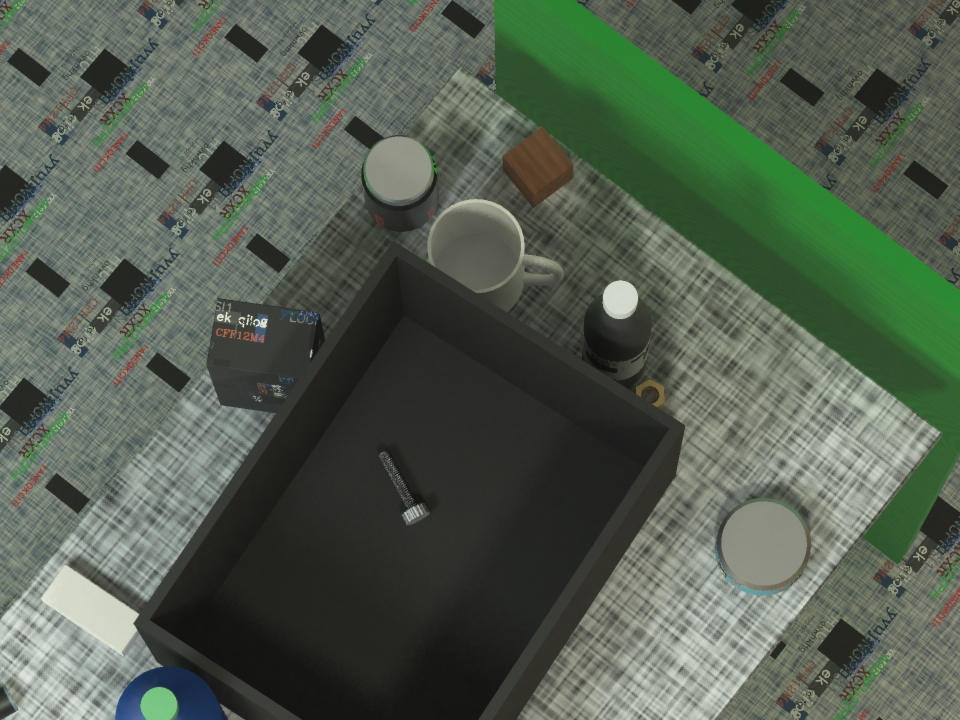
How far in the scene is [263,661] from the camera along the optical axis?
3.491 meters

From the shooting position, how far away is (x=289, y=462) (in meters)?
3.460

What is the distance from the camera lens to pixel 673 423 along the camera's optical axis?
3.315 meters

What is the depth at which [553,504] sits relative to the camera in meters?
3.521

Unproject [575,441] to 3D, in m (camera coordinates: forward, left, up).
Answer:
(3.534, -0.087, -0.074)

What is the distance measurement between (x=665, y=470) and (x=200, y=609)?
0.441 metres

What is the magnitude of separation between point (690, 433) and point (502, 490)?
0.590ft

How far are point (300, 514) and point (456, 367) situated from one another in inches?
7.76

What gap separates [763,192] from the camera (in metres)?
3.530

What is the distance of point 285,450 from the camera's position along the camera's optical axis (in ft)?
11.176

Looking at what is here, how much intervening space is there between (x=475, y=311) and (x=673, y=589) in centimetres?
34.0

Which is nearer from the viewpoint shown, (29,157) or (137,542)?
(137,542)

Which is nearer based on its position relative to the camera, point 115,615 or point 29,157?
point 115,615

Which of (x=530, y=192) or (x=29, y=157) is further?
(x=29, y=157)

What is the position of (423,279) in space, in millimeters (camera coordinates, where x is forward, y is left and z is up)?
(3371, 49, 70)

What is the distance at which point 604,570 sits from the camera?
134.58 inches

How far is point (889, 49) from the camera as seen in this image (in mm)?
4596
